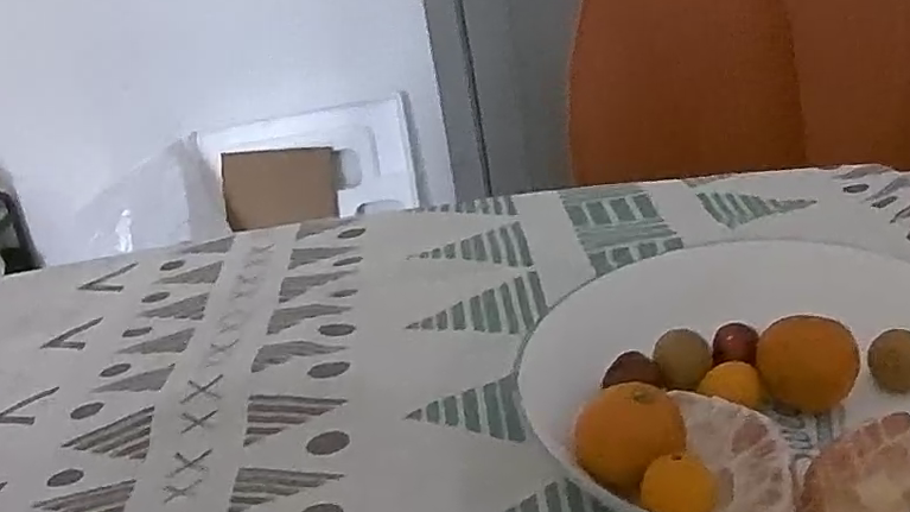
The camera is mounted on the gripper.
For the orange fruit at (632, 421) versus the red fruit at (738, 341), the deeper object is the red fruit.
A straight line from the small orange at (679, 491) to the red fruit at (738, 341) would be 102 mm long.
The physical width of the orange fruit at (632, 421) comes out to 39 mm.
